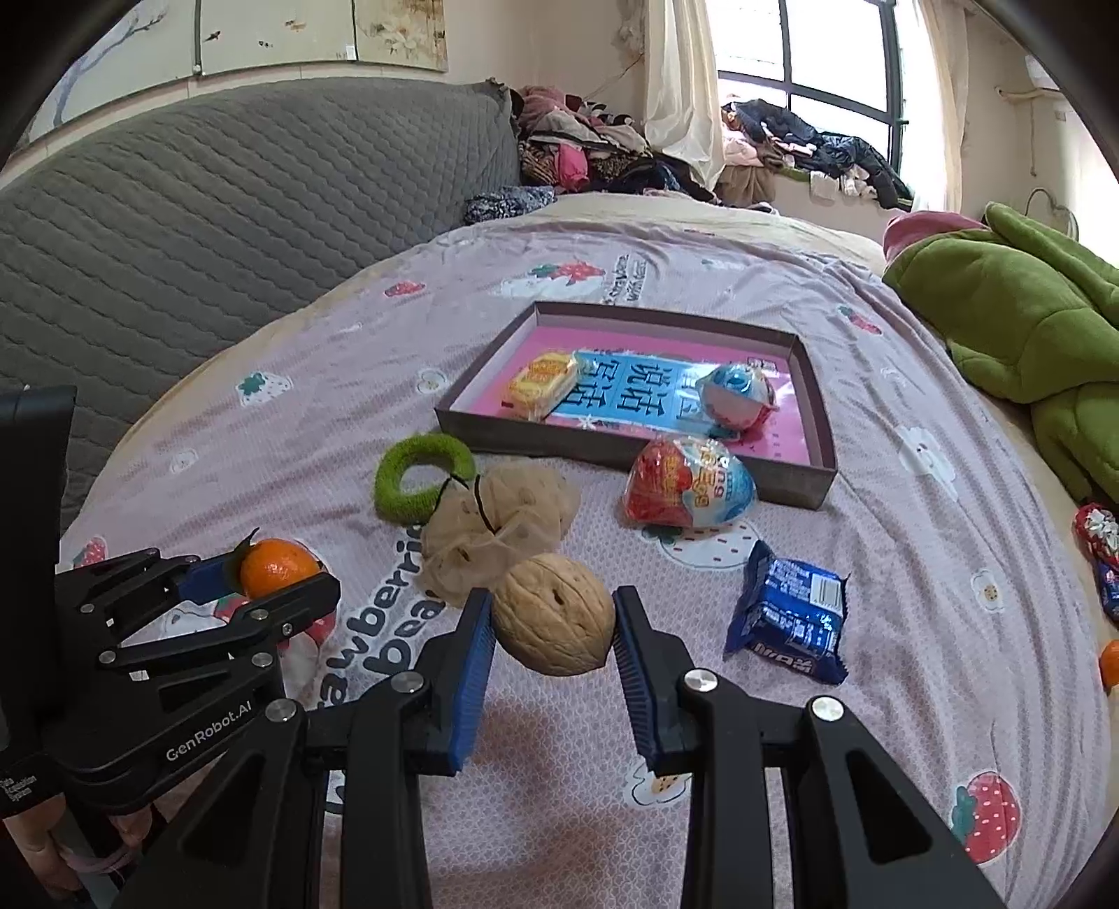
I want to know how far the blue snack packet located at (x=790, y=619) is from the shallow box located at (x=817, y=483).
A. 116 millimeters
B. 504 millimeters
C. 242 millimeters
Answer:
A
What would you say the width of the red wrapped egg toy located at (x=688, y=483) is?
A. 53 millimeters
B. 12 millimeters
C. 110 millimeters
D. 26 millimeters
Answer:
A
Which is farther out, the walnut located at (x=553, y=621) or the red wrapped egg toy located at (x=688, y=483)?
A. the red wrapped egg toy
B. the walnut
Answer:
A
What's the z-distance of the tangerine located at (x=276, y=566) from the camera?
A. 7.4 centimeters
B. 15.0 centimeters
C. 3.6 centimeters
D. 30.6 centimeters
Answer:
B
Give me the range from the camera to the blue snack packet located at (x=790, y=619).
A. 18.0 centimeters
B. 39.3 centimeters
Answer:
A
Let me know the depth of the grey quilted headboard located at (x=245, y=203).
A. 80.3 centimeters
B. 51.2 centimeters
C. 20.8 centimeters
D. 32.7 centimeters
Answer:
B
